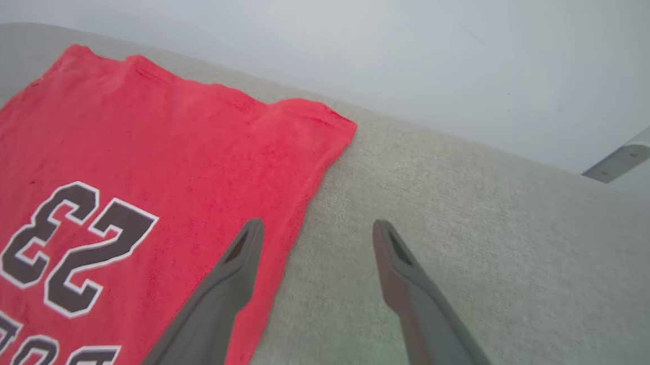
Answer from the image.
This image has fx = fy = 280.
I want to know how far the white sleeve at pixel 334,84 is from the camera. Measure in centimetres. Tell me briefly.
I don't see any white sleeve in this image.
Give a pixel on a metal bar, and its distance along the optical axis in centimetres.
618,160, 37.7 cm
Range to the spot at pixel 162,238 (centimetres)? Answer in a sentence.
The photo places the spot at pixel 162,238 at a depth of 19.1 cm.
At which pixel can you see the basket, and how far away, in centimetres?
I can't tell, because I don't see any basket.
